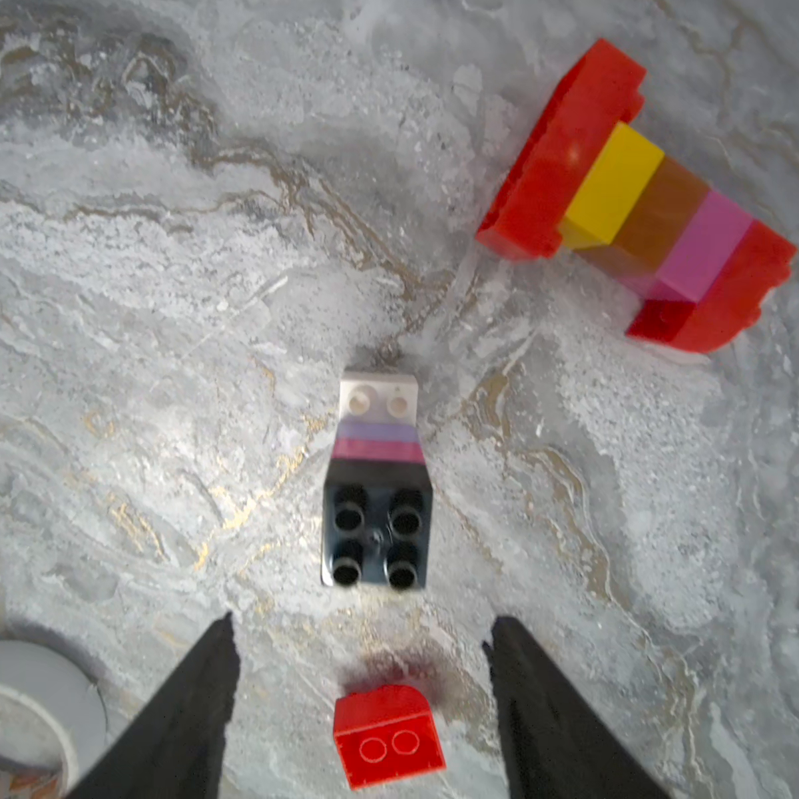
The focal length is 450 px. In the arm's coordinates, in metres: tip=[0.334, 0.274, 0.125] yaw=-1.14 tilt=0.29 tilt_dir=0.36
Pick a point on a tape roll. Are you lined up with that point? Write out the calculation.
Tape roll: pixel (8, 678)
Where the gripper would land: (369, 553)
Gap right in the image ≈ -0.166 m
Gap up in the image ≈ -0.094 m
Image right, in the arm's axes = (cos(yaw), sin(yaw)) = (cos(-1.14), sin(-1.14)) = (0.418, -0.909)
Image up, in the arm's axes = (-sin(yaw), cos(yaw)) = (0.909, 0.418)
Move = gap right × image right + gap up × image up = -0.166 × (0.418, -0.909) + (-0.094) × (0.909, 0.418) = (-0.155, 0.112) m
New position = tip + move = (0.334, 0.274) + (-0.155, 0.112) = (0.179, 0.386) m
Length of the move = √((-0.155)² + 0.112²) = 0.191 m
Lined up (within 0.02 m)? 0.191 ≥ 0.02, so no
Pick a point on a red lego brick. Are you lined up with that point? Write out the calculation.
Red lego brick: pixel (385, 734)
Where the gripper would land: (369, 553)
Gap right in the image ≈ 0.010 m
Gap up in the image ≈ -0.124 m
Image right, in the arm's axes = (cos(yaw), sin(yaw)) = (cos(-1.14), sin(-1.14)) = (0.418, -0.909)
Image up, in the arm's axes = (-sin(yaw), cos(yaw)) = (0.909, 0.418)
Move = gap right × image right + gap up × image up = 0.010 × (0.418, -0.909) + (-0.124) × (0.909, 0.418) = (-0.109, -0.061) m
New position = tip + move = (0.334, 0.274) + (-0.109, -0.061) = (0.225, 0.213) m
Length of the move = √((-0.109)² + (-0.061)²) = 0.125 m
Lined up (within 0.02 m)? 0.125 ≥ 0.02, so no
